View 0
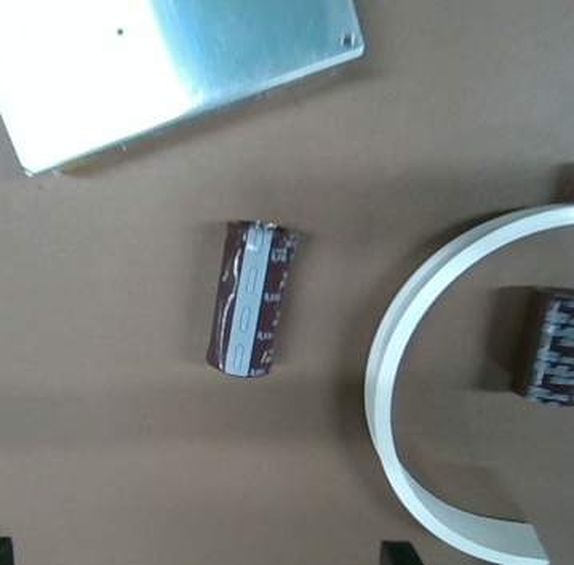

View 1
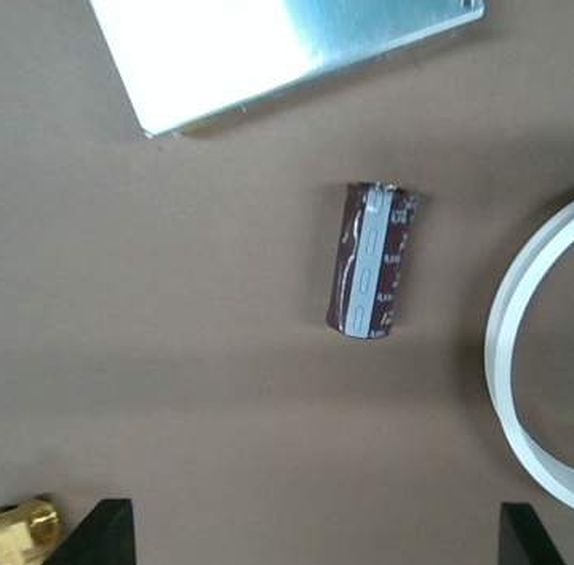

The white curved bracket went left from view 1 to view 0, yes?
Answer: yes
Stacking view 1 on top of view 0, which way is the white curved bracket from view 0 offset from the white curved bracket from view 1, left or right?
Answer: left
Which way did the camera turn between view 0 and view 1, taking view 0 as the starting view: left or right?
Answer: left
